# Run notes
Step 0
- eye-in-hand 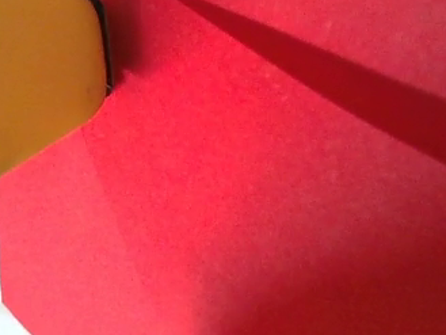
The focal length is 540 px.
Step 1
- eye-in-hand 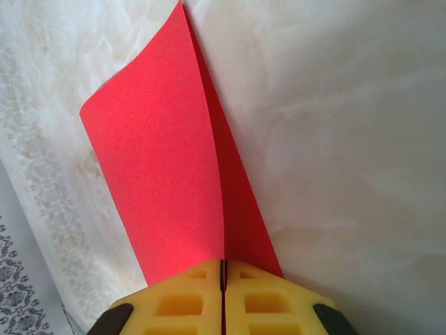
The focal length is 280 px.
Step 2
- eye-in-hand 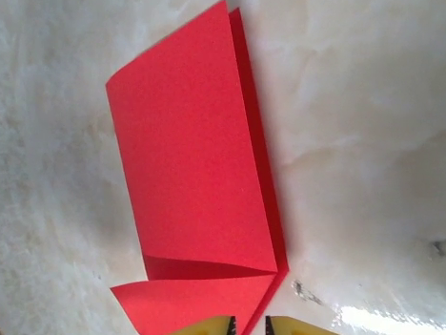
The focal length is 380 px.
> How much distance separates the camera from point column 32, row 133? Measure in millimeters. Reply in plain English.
It's about 326 mm away.
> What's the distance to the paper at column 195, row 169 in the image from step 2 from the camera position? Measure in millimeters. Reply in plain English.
The depth is 158 mm.
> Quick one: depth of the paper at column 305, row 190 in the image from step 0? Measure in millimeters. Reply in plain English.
Approximately 64 mm.
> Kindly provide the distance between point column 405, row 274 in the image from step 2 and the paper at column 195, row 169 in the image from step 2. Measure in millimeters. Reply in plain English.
Approximately 90 mm.
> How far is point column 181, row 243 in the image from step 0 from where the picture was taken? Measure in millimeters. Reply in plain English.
81 mm.
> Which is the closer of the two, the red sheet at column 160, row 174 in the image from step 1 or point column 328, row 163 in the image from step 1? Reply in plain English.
Pretty sure it's point column 328, row 163 in the image from step 1.
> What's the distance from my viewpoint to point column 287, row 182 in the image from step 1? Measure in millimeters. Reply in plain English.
It's roughly 70 mm from the lens.
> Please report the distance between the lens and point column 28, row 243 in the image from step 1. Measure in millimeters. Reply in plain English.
It's about 581 mm away.
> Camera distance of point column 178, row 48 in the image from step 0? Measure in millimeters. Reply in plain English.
70 mm, roughly.
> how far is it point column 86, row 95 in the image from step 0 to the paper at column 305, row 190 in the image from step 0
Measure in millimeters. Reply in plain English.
~30 mm
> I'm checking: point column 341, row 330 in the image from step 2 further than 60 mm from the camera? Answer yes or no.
yes
